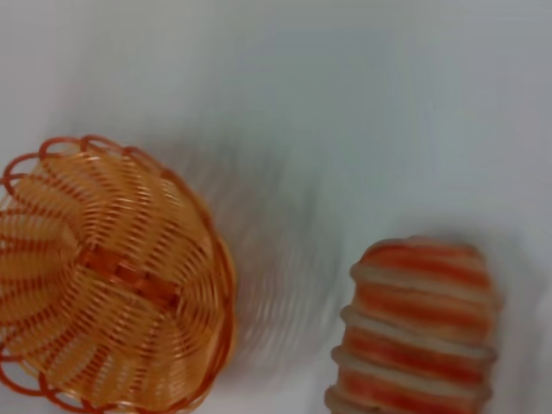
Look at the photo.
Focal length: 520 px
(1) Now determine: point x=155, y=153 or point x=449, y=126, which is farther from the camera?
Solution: point x=155, y=153
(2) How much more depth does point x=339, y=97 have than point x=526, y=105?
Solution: about 4.7 centimetres
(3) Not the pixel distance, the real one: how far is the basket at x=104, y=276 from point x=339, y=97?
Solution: about 17.2 centimetres
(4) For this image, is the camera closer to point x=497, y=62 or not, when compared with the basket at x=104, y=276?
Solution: yes
